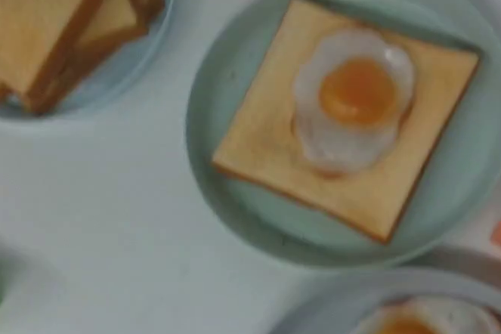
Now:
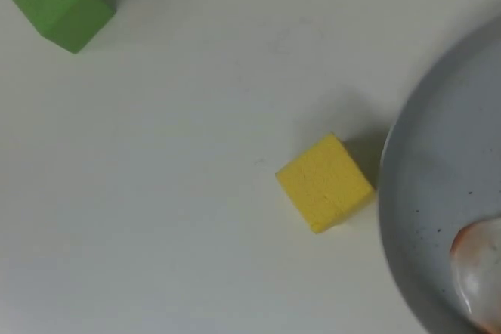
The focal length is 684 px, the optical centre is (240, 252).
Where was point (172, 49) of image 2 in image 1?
[53, 325]
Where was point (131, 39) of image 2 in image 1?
[18, 319]
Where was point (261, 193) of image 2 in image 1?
out of view
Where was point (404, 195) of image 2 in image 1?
out of view
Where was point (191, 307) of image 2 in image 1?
out of view
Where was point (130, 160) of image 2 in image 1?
out of view
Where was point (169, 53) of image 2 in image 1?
[51, 329]
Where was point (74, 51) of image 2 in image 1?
out of view
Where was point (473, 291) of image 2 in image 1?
out of view
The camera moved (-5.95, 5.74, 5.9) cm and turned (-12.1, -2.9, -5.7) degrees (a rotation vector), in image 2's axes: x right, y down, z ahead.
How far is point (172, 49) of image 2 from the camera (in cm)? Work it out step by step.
Match in image 1: (53, 325)
Lens distortion: small
With the camera's turn undone = (53, 325) rotated by (12.1, 2.9, 5.7) degrees = (90, 163)
Shift in y = 163 - 49 = 114 px
Pixels from centre = 163 - 252 = -89 px
Depth = (focal length * move down - pixels from centre * move ahead) / shift = (684 * 5.74 - (-89) * 5.9) / 114 = (3926.16 - (-525.1)) / 114 = 4451.26 / 114 = 39.0 cm
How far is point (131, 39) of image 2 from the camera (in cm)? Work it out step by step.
Match in image 1: (18, 319)
Lens distortion: small
With the camera's turn undone = (18, 319) rotated by (12.1, 2.9, 5.7) degrees = (56, 154)
Shift in y = 154 - 39 = 115 px
Pixels from centre = 154 - 252 = -98 px
Depth = (focal length * move down - pixels from centre * move ahead) / shift = (684 * 5.74 - (-98) * 5.9) / 115 = (3926.16 - (-578.2)) / 115 = 4504.36 / 115 = 39.2 cm
